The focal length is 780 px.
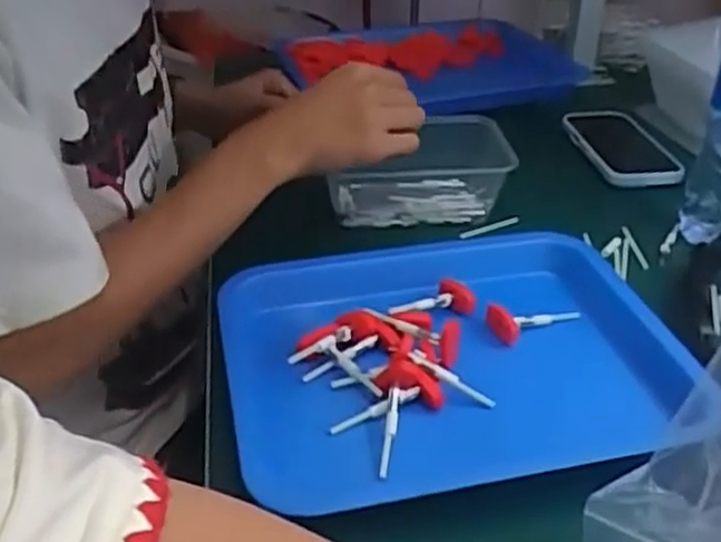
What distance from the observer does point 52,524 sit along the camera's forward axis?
0.772ft

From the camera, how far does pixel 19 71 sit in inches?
17.45

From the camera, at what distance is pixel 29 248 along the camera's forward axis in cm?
45.0

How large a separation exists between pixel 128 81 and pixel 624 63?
70.1 cm

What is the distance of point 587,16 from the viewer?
996 mm

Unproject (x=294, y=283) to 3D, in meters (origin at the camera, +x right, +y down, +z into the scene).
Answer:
(-0.048, 0.009, 0.580)

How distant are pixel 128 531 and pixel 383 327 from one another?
0.295m

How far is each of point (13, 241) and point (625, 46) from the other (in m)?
0.827

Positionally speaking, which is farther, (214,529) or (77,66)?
(77,66)

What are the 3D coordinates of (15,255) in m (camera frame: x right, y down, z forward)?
(-0.196, -0.009, 0.449)

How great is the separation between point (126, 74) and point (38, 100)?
4.20 inches

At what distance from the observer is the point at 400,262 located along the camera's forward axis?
59.5 centimetres

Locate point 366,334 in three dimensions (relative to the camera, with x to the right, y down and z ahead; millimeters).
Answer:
(4, 42, 534)

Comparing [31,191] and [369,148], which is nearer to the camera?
[31,191]

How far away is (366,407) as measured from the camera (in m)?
0.487

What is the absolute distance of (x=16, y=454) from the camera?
236mm

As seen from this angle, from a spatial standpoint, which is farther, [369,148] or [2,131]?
[369,148]

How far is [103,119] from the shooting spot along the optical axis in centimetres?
51.2

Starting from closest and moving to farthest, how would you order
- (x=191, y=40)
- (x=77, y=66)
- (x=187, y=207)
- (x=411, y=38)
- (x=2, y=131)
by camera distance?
(x=2, y=131) < (x=77, y=66) < (x=187, y=207) < (x=411, y=38) < (x=191, y=40)

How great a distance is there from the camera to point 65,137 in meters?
0.493

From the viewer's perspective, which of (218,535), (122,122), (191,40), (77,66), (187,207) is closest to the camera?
(218,535)

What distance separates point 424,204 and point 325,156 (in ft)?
0.436

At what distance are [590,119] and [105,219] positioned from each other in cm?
57.8
